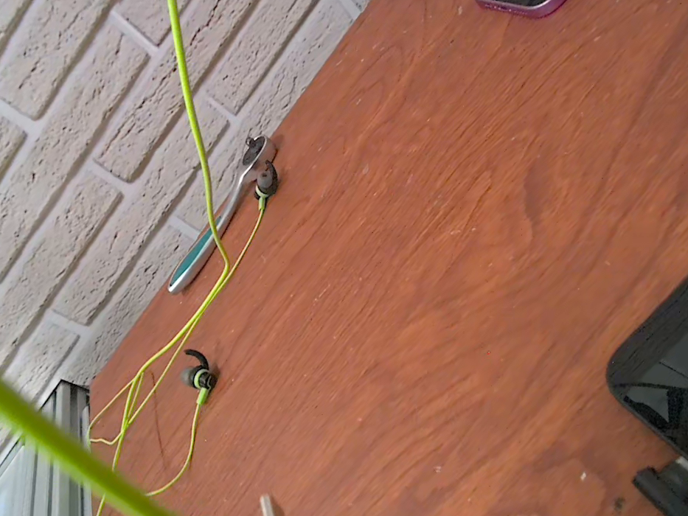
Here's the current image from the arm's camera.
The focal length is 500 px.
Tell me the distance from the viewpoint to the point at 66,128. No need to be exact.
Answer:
Approx. 428 mm.
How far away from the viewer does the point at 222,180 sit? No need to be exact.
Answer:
Approx. 507 mm.
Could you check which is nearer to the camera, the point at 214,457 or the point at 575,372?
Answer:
The point at 575,372.
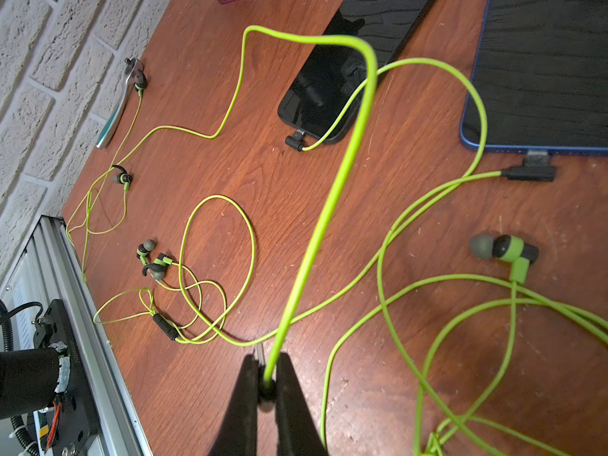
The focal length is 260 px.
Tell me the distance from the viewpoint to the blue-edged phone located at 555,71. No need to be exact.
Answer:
Approx. 150 mm.
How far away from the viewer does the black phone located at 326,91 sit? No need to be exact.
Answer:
Approx. 204 mm.
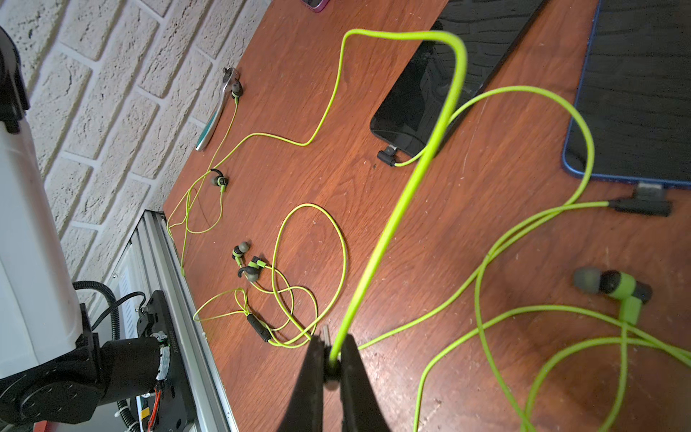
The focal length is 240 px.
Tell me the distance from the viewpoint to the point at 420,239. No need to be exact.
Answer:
Approx. 175 mm.
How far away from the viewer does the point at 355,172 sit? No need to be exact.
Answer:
Approx. 223 mm.
